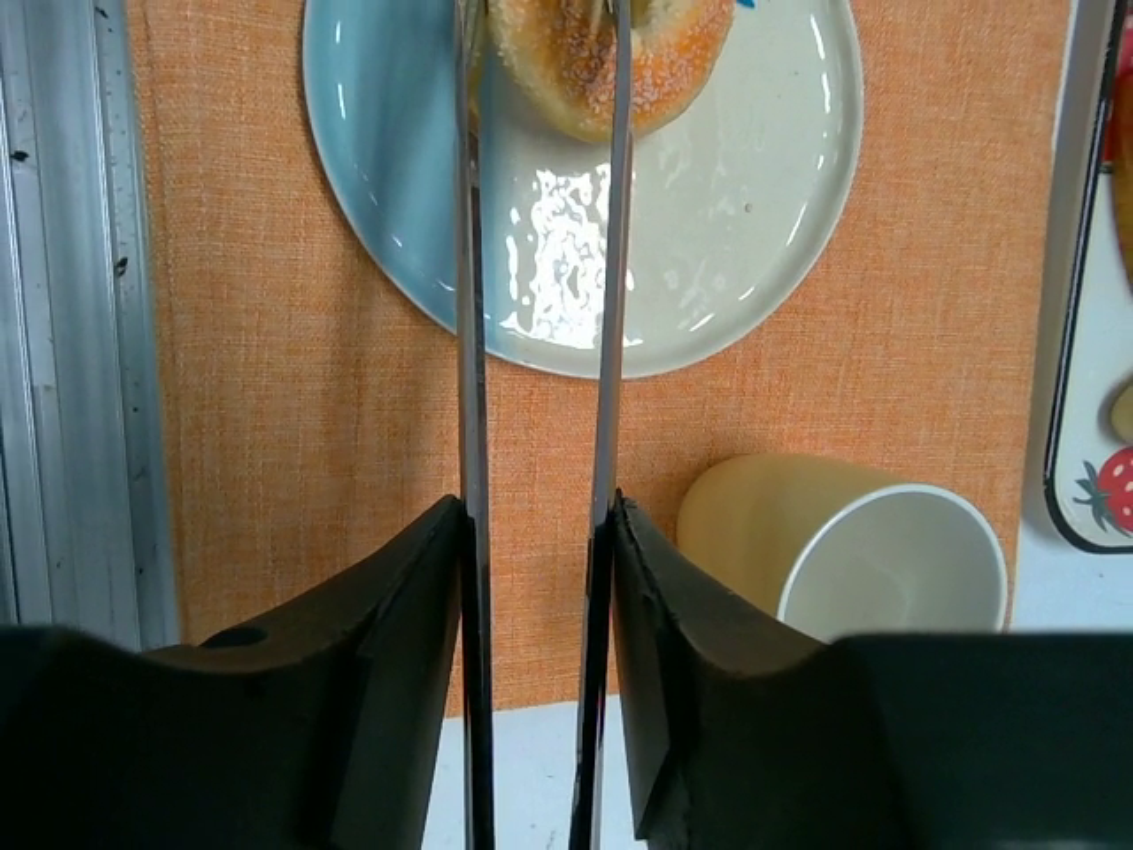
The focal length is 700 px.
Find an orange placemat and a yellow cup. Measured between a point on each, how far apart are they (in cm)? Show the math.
Orange placemat: pixel (266, 443), depth ~ 24.8 cm
Yellow cup: pixel (850, 549), depth ~ 23.7 cm
Difference in the image plane ~ 20.8 cm
Depth difference = 24.8 - 23.7 = 1.1 cm
Distance = sqrt(difference in the image plane**2 + depth difference**2) = sqrt(20.8**2 + 1.1**2) = 20.8 cm
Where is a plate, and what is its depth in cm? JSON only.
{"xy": [753, 231], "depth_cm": 27.5}
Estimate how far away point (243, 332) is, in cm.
24.1
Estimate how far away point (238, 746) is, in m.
0.05
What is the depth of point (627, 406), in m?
0.28
